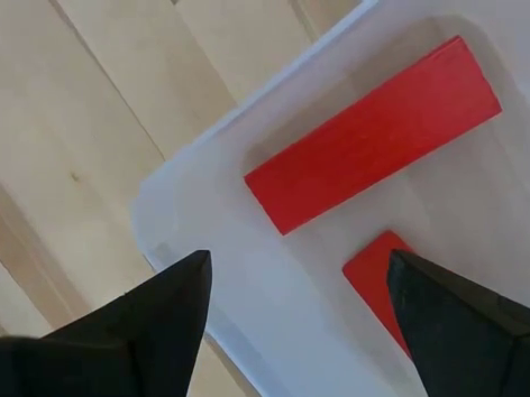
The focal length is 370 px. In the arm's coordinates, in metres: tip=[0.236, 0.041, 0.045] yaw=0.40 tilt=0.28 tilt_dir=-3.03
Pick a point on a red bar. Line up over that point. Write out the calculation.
Red bar: pixel (375, 135)
Where the gripper would land: (323, 212)
Offset right in the image ≈ 0.020 m
Offset up in the image ≈ 0.036 m
Image right, in the arm's axes = (cos(yaw), sin(yaw)) = (cos(0.40), sin(0.40)) = (0.921, 0.389)
Image up, in the arm's axes = (-sin(yaw), cos(yaw)) = (-0.389, 0.921)
Move = offset right × image right + offset up × image up = 0.020 × (0.921, 0.389) + 0.036 × (-0.389, 0.921) = (0.004, 0.041) m
Target = tip + move = (0.236, 0.041) + (0.004, 0.041) = (0.240, 0.082) m
Length of the move = √(0.004² + 0.041²) = 0.041 m
Lined up before moving (within 0.02 m)? 0.041 ≥ 0.02, so no
